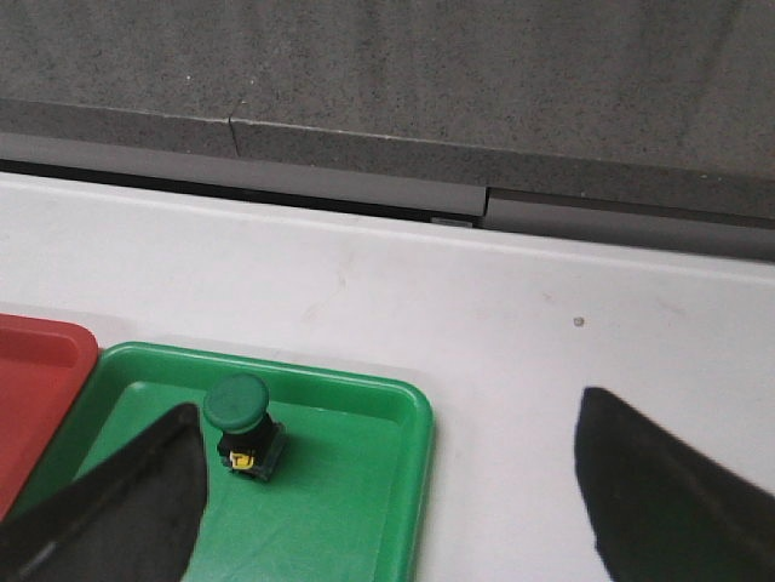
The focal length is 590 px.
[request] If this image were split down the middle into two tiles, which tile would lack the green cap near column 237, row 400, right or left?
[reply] Right
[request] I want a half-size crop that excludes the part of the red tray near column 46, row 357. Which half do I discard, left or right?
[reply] Left
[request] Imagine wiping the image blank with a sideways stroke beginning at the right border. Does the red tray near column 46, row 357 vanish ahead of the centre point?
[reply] No
